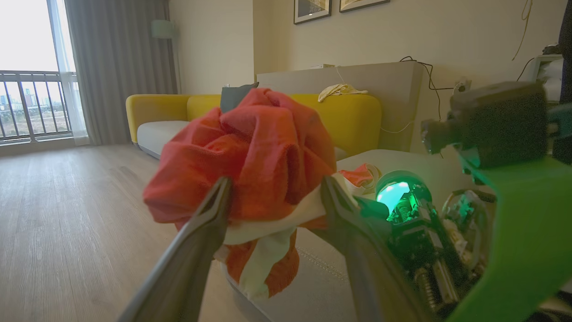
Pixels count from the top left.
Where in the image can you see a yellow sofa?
<349, 112>
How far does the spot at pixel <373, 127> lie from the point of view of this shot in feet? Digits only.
4.7
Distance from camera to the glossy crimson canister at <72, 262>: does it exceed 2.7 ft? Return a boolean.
not in frame
